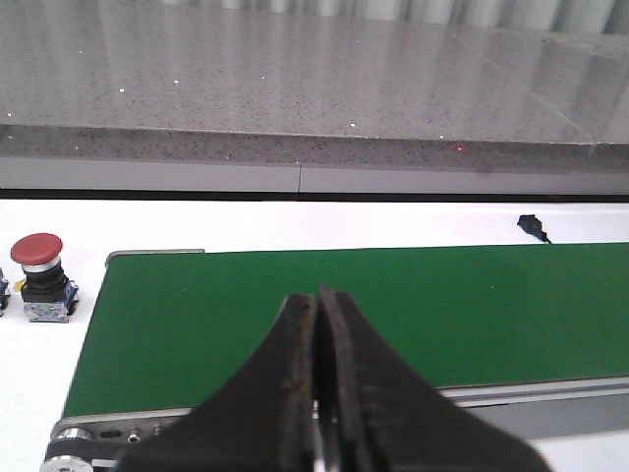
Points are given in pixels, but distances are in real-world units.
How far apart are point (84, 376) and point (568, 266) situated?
1.342 ft

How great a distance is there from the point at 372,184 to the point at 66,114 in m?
0.378

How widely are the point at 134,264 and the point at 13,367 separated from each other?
0.408 ft

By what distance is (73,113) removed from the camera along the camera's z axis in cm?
56.3

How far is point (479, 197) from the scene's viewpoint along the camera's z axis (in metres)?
0.668

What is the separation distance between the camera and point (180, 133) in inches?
21.81

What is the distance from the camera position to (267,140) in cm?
56.8

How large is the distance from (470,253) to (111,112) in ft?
1.424

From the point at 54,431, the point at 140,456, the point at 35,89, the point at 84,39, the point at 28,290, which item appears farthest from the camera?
the point at 84,39

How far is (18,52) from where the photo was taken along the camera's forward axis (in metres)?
0.717

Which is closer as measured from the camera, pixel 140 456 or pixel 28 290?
pixel 140 456

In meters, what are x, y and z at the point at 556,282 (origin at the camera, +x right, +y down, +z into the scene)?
(0.213, 0.060, 0.429)

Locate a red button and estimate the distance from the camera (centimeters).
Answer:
(42, 278), 40.5 centimeters

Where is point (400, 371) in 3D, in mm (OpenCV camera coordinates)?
(14, 26, 79)

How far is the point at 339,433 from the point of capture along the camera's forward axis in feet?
0.243

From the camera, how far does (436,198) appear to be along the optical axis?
66.0 centimetres

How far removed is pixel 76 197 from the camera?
1.953ft
